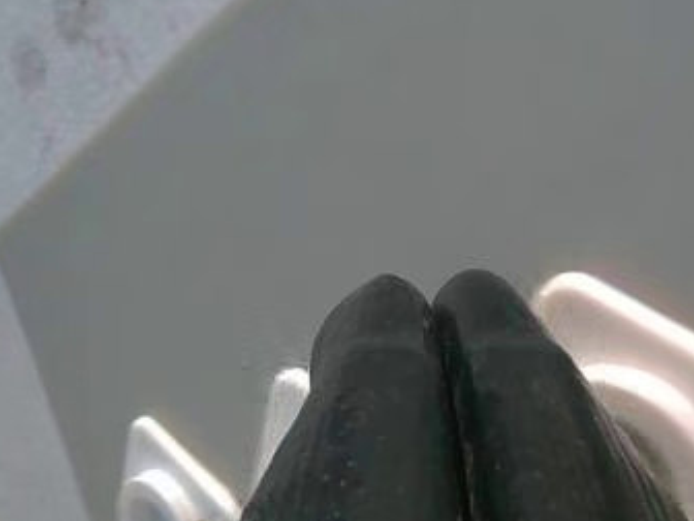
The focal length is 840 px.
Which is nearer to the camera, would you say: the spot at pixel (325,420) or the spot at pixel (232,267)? The spot at pixel (325,420)
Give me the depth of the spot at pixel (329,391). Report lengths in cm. 7.3 centimeters
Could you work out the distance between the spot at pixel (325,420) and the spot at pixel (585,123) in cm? 6.2 centimeters
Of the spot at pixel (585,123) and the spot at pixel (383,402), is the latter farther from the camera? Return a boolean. False
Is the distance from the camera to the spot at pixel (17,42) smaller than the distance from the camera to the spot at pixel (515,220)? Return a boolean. False
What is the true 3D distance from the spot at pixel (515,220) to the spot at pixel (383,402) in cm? 5.9 centimeters
